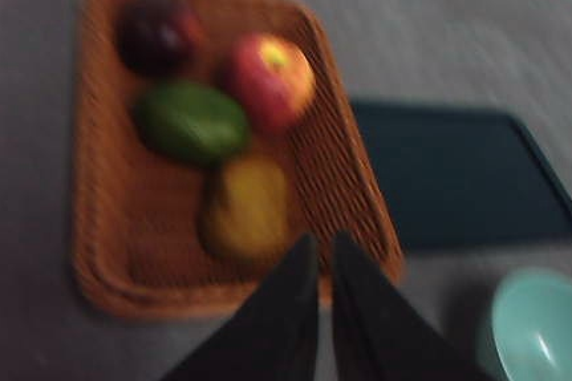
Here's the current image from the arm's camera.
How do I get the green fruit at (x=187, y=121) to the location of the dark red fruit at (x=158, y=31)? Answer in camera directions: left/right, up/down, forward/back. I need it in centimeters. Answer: 3.1 cm to the left, then 6.6 cm up, then 4.3 cm forward
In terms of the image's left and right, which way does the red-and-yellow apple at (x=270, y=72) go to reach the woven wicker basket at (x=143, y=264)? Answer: left
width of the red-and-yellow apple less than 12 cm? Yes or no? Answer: yes
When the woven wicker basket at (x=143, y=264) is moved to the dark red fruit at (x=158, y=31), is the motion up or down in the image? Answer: up
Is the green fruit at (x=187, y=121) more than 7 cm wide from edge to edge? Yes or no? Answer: no
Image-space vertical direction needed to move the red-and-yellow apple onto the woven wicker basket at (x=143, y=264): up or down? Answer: down
